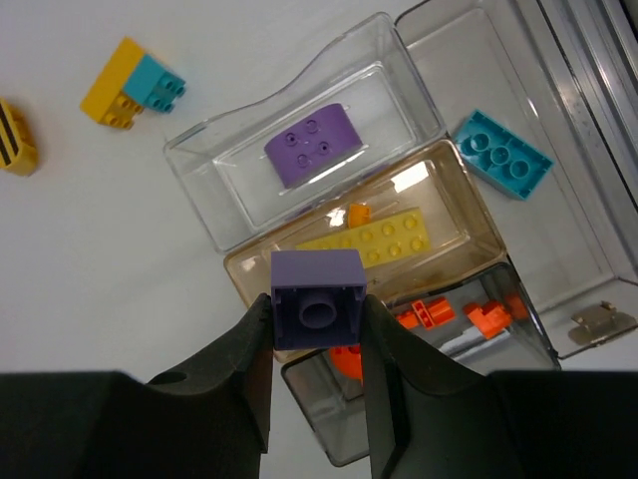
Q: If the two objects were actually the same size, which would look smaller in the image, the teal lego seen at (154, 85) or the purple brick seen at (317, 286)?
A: the teal lego
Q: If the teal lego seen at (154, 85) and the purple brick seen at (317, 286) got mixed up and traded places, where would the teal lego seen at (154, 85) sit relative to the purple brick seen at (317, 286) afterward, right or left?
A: right
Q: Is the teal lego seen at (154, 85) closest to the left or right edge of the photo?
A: left
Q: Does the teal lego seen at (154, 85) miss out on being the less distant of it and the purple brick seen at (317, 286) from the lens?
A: yes
